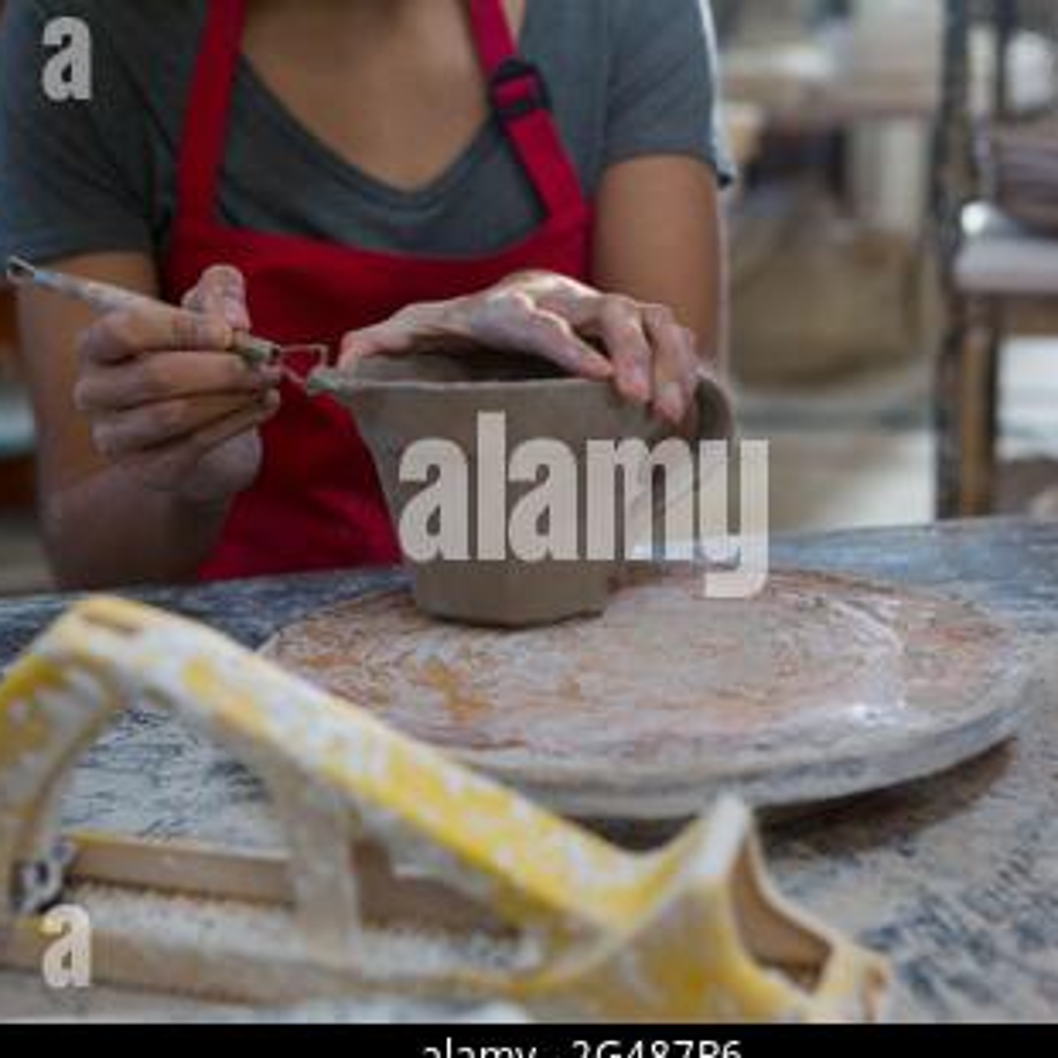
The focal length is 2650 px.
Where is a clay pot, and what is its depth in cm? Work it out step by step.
Location: (523, 418)
Endpoints: (322, 373), (626, 554)
Size in pixels = sqrt((626 - 322)**2 + (554 - 373)**2) = 354 px
Physical size ~ 13.9 cm
Distance from the camera = focal length * physical size / size in pixels = 2650 * 13.9 / 354 = 104.1 cm
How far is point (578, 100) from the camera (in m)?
1.455
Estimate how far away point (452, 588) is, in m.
1.061
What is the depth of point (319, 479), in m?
1.421
